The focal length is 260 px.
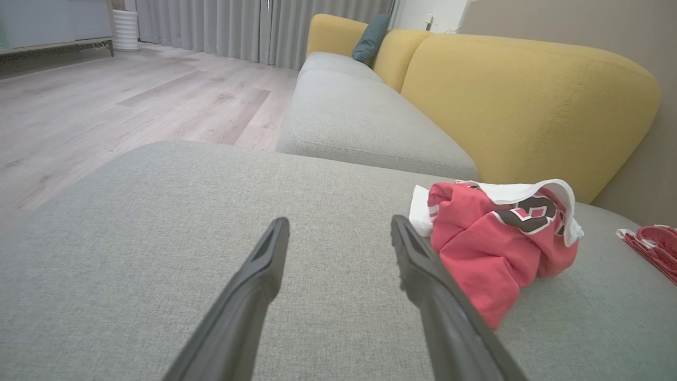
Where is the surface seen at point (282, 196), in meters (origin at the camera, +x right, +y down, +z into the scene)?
(-0.072, -0.007, 0.331)

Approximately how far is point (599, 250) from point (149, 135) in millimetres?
1547

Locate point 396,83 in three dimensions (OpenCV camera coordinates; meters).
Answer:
(0.370, -0.752, 1.630)

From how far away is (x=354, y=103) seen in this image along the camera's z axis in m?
0.86

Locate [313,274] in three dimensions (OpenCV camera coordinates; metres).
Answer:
(-0.023, 0.067, 0.240)

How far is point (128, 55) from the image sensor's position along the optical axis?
238.0 cm

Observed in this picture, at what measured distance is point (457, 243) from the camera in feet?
0.80

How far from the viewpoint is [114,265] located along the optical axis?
213 mm

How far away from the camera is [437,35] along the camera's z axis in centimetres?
133.7

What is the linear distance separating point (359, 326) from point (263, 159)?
31.2cm

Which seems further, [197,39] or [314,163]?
[197,39]

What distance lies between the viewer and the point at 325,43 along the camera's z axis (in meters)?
2.49

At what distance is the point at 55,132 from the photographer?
3.427 feet

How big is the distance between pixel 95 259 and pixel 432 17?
98.36 inches

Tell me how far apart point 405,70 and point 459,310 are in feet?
5.80

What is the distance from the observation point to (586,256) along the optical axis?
34.5 cm

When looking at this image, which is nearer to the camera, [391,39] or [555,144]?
[555,144]

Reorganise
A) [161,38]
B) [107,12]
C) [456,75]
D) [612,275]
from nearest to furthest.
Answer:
[612,275] → [456,75] → [107,12] → [161,38]

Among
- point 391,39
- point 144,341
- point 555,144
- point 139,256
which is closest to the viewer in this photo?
point 144,341

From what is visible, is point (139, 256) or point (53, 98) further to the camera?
point (53, 98)

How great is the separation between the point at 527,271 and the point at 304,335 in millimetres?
200

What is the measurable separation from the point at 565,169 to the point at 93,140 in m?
1.67

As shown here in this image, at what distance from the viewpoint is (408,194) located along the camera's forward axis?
39.8 cm
